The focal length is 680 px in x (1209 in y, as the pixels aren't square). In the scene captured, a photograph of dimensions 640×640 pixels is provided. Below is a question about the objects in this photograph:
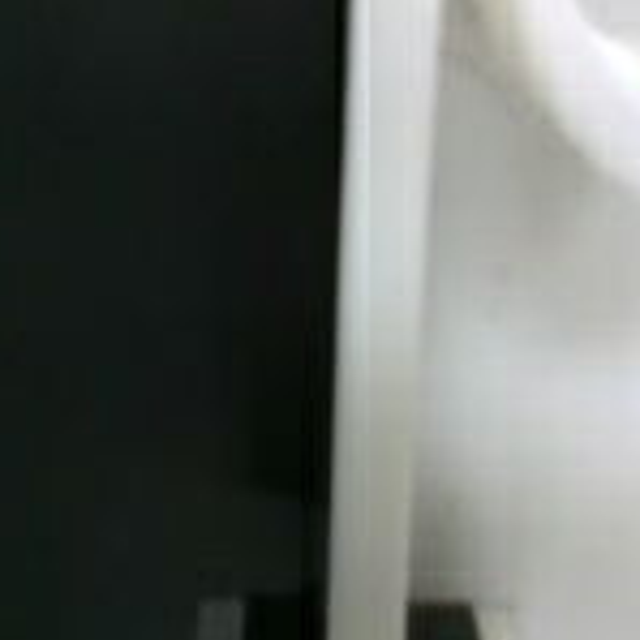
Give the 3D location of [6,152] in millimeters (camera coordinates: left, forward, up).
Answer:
(44, 94, 13)

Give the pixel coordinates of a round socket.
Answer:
[560,53]

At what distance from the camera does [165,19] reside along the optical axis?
0.09 metres

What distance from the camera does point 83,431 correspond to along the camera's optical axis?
3.96 inches

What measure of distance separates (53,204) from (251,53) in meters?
0.03

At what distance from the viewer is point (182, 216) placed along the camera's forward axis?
94 mm

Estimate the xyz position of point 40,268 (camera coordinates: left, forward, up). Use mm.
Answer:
(40, 97, 4)

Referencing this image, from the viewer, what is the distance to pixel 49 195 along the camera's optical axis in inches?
3.73

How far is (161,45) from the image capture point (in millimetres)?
90

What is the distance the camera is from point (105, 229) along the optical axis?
95 millimetres

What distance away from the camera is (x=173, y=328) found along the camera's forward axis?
97 mm

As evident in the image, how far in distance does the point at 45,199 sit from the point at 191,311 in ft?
0.07

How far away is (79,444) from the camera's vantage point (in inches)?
3.97

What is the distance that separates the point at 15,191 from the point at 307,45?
0.141ft
